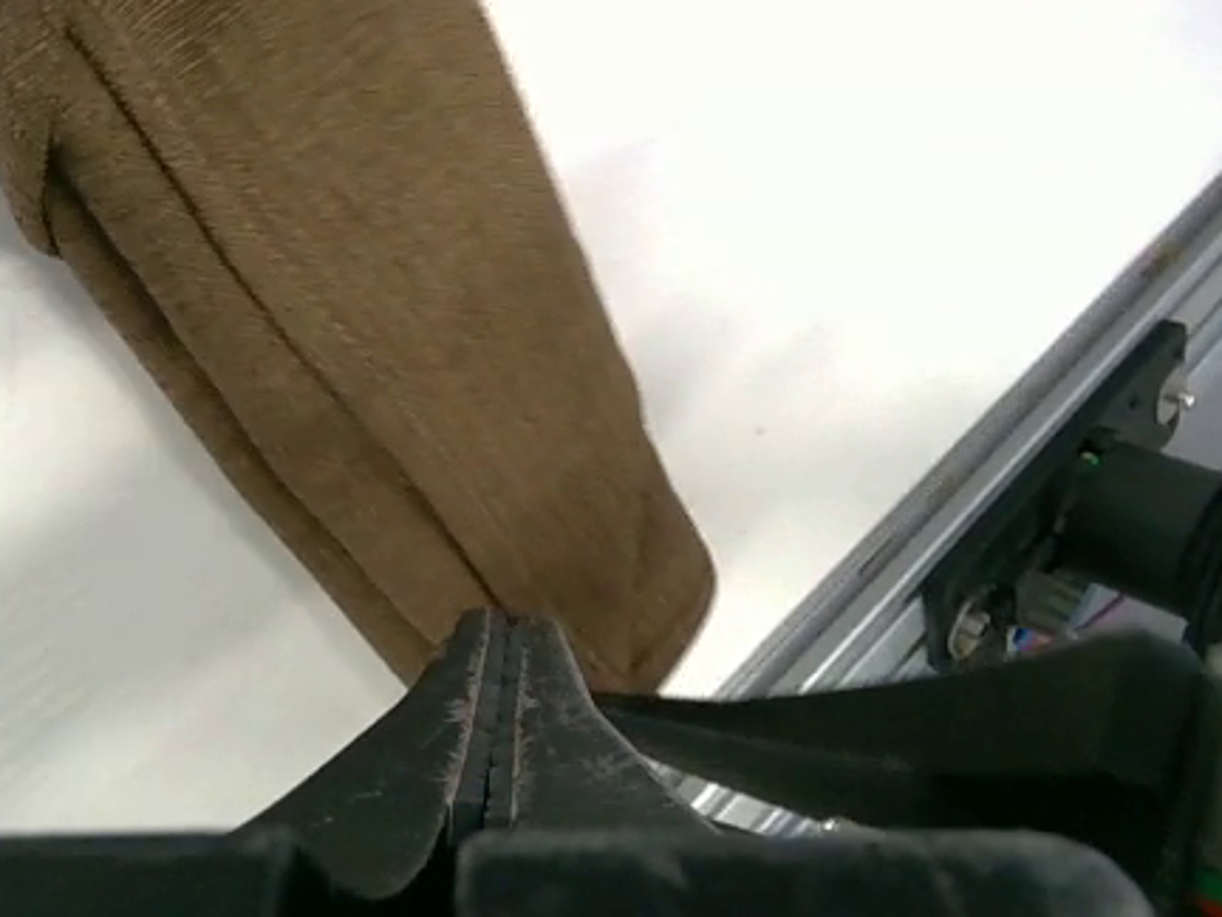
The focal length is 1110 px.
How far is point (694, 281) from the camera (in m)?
0.287
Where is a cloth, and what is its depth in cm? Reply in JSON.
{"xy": [202, 32], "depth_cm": 16.9}
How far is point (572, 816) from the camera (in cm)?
7.9
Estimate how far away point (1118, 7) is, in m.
0.385
